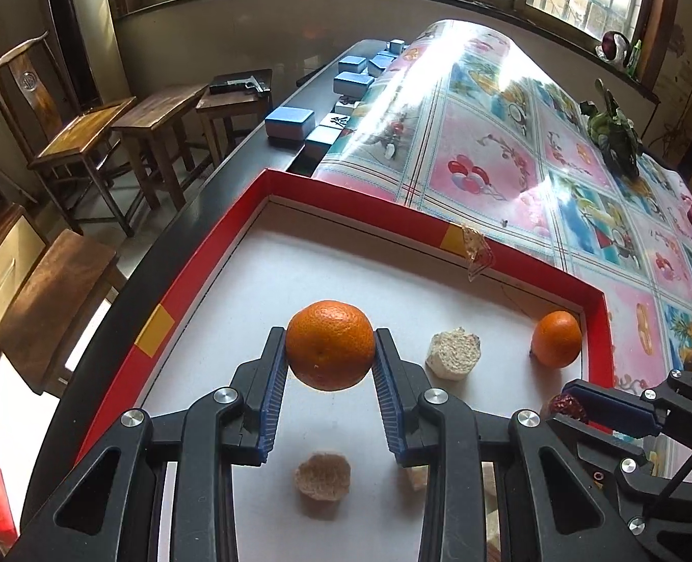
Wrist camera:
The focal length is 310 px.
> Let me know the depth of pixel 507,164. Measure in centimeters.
Approximately 27.6 cm.
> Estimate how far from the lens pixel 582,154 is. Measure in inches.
Approximately 13.4 in.
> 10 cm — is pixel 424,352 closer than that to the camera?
No.
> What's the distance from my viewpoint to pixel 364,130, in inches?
Approximately 9.9 in.
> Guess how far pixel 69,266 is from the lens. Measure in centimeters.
Approximately 49.0 cm.
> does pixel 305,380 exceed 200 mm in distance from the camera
No.
